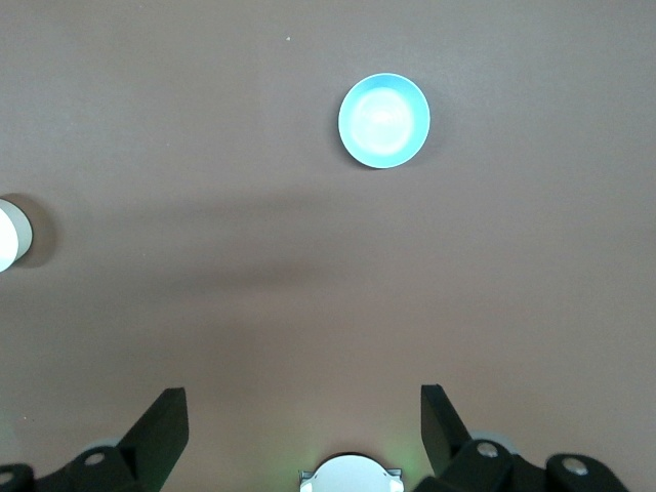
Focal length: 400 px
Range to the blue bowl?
55.3 centimeters
